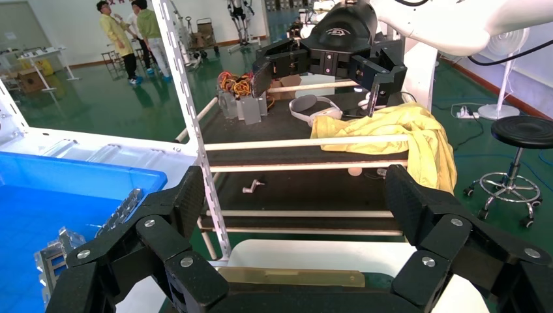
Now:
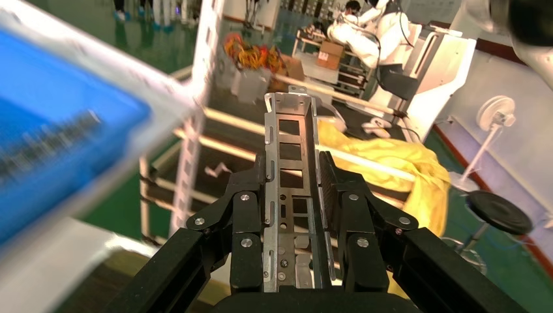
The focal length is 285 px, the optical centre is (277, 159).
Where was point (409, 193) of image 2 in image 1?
[408, 151]
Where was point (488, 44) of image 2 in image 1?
out of view
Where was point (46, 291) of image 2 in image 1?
out of view
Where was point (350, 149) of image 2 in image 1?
[347, 132]
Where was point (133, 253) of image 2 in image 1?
hidden
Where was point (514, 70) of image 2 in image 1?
out of view
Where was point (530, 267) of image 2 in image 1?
out of view
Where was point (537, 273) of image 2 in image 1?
out of view
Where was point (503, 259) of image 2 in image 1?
out of view
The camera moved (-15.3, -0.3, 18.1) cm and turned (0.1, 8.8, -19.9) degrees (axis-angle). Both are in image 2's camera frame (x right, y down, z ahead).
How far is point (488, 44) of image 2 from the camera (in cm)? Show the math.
Same point in image 1: out of view, so can't triangulate
Estimated depth ≈ 350.7 cm
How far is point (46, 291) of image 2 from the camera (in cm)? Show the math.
Same point in image 1: out of view, so can't triangulate
Estimated depth ≈ 47.7 cm
